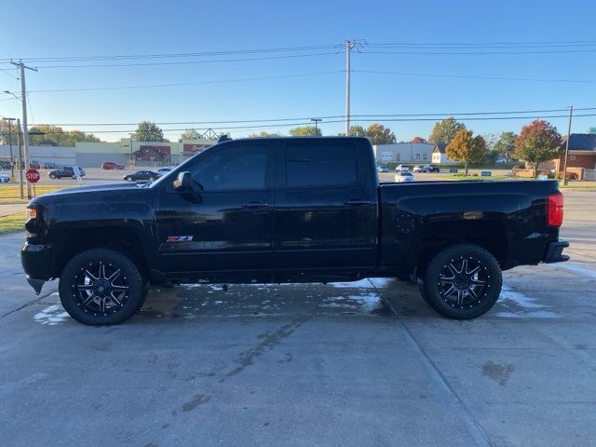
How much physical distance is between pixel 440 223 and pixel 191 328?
297cm

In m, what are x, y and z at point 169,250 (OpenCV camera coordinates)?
(-1.38, 0.28, 5.07)

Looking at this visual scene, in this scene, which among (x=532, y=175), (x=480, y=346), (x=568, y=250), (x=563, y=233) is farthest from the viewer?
(x=532, y=175)

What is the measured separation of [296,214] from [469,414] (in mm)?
2586

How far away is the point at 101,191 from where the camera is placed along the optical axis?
512 centimetres

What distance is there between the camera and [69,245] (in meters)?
5.19

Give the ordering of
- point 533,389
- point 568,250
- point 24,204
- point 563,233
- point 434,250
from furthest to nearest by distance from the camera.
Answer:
1. point 24,204
2. point 563,233
3. point 568,250
4. point 434,250
5. point 533,389

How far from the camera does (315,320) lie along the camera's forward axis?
5.34 metres

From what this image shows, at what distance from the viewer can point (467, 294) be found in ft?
17.5

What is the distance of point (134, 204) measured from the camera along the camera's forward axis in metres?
5.01

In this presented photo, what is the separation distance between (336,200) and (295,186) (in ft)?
1.54

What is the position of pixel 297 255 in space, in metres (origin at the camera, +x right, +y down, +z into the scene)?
(-0.01, 0.35, 5.16)

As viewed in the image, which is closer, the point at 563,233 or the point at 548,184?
the point at 548,184

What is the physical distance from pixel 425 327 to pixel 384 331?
1.63 feet

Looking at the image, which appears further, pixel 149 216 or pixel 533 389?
pixel 149 216

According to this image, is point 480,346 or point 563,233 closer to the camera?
point 480,346

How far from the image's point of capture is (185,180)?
4867 mm

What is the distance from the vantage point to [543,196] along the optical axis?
5.23m

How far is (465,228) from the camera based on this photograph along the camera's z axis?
5.31 metres

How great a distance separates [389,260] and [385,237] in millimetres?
270

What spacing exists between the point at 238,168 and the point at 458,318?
2.96 meters

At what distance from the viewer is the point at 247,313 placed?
18.5ft

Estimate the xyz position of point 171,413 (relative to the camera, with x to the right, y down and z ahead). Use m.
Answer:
(-0.89, 1.35, 3.35)
